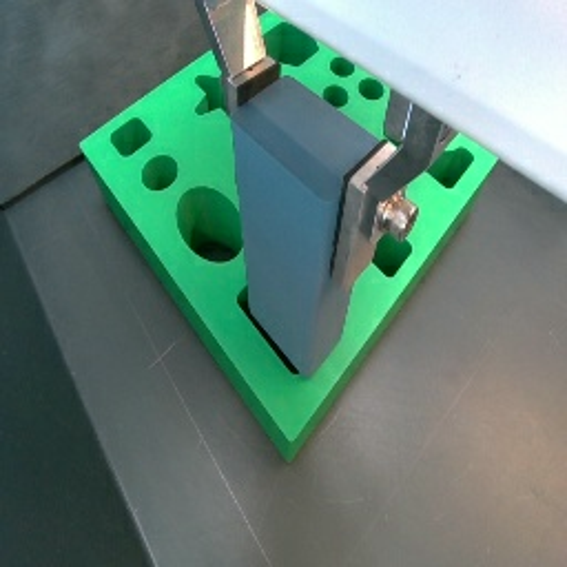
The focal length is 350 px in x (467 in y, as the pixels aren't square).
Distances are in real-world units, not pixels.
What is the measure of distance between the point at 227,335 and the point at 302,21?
0.141m

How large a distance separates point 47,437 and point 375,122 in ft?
0.893

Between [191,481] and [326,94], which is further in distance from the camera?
[326,94]

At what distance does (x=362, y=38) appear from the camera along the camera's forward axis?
78mm

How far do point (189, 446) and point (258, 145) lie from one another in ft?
0.528

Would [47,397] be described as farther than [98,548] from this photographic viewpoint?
Yes

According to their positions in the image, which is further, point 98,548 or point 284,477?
point 284,477

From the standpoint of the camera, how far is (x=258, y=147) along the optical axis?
5.03 inches

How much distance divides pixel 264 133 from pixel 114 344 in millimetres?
184

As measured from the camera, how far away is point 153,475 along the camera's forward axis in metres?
0.218

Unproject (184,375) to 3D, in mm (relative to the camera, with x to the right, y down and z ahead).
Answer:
(-65, 47, 244)

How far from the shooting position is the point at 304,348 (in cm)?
17.7

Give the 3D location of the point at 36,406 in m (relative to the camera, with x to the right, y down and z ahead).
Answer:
(-0.139, 0.052, 0.198)

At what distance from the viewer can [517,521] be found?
20.9 centimetres

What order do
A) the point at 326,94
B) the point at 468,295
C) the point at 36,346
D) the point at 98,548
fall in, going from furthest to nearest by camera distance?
the point at 326,94 → the point at 468,295 → the point at 36,346 → the point at 98,548

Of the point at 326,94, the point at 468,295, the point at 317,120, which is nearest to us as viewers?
the point at 317,120

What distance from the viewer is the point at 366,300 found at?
212 millimetres

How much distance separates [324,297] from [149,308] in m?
0.164

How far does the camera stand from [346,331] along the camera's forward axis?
204 millimetres

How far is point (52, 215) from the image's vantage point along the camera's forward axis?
0.979ft

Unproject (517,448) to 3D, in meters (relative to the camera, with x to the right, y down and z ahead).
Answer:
(0.158, 0.080, 0.226)

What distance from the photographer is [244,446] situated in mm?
226

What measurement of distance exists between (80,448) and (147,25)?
11.48 inches
